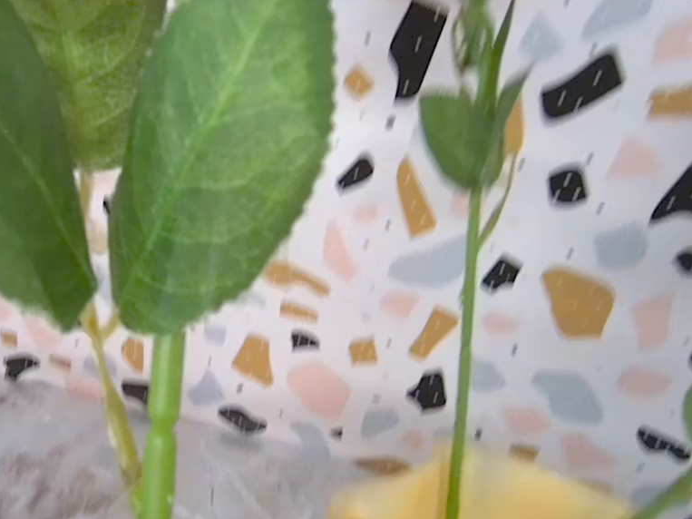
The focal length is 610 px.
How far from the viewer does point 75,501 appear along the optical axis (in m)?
0.481

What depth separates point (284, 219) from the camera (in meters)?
0.079

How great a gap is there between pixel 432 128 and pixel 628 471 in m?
0.390

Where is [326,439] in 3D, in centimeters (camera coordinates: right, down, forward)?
(-2.3, 16.3, 60.1)

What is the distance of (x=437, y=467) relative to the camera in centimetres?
29.8

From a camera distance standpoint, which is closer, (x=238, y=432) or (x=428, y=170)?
(x=428, y=170)

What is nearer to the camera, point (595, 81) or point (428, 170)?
point (595, 81)

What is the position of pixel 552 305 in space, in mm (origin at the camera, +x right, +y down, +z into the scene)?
(141, 34, 515)

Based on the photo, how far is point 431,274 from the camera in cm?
51.1

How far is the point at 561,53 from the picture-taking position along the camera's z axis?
1.425 ft

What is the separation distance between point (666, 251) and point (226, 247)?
0.465 metres

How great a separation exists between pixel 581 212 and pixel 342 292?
169 millimetres

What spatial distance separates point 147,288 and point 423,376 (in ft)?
1.630

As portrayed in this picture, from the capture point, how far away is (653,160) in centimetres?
46.2

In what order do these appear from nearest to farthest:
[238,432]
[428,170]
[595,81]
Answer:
[595,81] < [428,170] < [238,432]

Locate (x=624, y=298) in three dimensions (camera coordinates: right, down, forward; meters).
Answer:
(0.182, 0.029, 0.507)

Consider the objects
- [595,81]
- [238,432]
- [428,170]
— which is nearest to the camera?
[595,81]

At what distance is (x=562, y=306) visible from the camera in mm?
514

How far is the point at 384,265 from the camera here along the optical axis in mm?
509

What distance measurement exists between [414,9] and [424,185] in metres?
0.111

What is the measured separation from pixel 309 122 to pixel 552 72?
39.3cm

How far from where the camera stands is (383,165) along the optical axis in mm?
473
